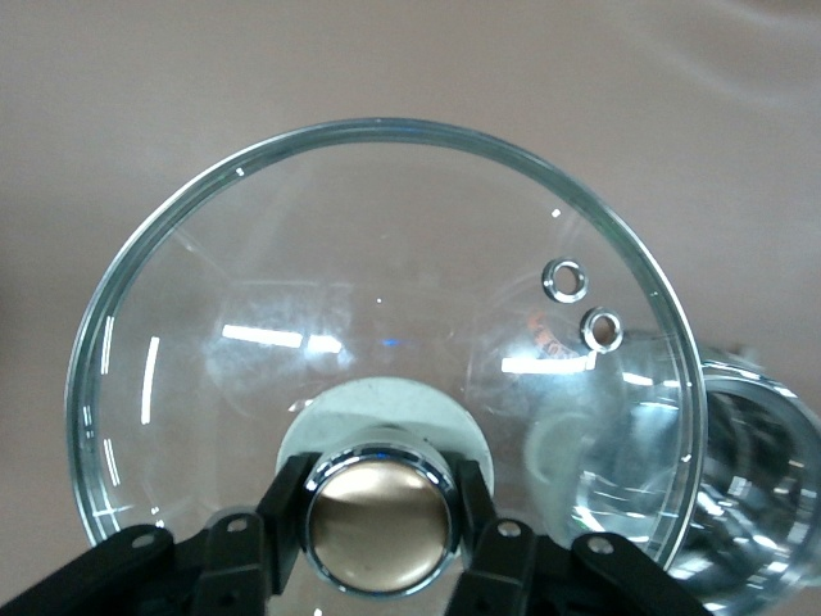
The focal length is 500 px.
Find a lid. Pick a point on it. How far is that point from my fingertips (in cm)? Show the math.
Where the fingertips would meet: at (383, 501), depth ≈ 16.4 cm
Lid: at (198, 385), depth ≈ 21.2 cm
Ahead = object depth − fingertip depth = 21.2 − 16.4 = 4.8 cm
Right of the fingertips ≈ -8.2 cm
Down from the fingertips ≈ -3.1 cm
Distance = √(ahead² + right² + down²) = √(4.8² + (-8.2)² + (-3.1)²) = 10.0 cm
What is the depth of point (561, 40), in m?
0.484
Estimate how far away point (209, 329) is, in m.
0.208
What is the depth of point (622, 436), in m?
0.218
